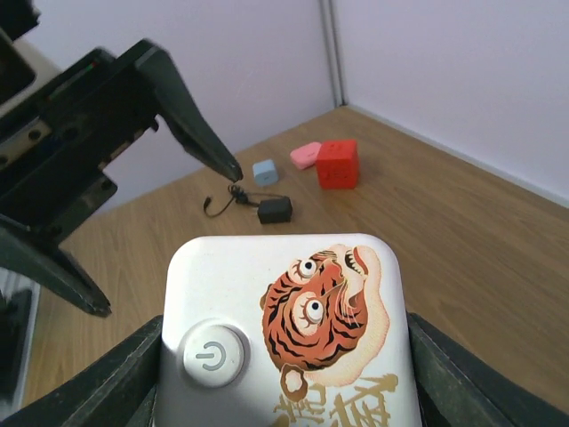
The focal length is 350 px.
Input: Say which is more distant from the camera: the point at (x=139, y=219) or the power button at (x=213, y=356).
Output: the point at (x=139, y=219)
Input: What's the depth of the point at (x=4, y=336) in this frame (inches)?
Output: 18.8 in
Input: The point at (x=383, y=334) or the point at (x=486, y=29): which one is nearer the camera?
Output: the point at (x=383, y=334)
